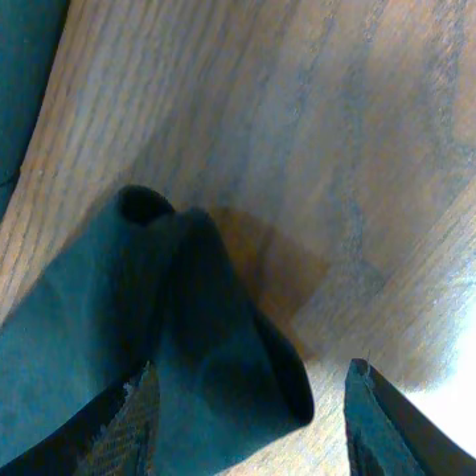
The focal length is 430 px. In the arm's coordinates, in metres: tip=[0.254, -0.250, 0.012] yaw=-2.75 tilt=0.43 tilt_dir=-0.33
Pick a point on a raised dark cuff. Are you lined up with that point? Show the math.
Raised dark cuff: pixel (210, 331)
Where the gripper would land: (271, 365)
Offset right in the picture ≈ -0.016 m
Offset up in the picture ≈ 0.008 m
Picture right, in the arm's axes = (cos(yaw), sin(yaw)) = (cos(-2.75), sin(-2.75)) = (-0.924, -0.382)
Picture up, in the arm's axes = (-sin(yaw), cos(yaw)) = (0.382, -0.924)
Move = offset right × picture right + offset up × picture up = -0.016 × (-0.924, -0.382) + 0.008 × (0.382, -0.924) = (0.018, -0.001) m
New position = tip + move = (0.254, -0.250) + (0.018, -0.001) = (0.272, -0.251) m
Distance to move = √(0.018² + (-0.001)²) = 0.018 m
Lined up (within 0.02 m)? 0.018 < 0.02, so yes
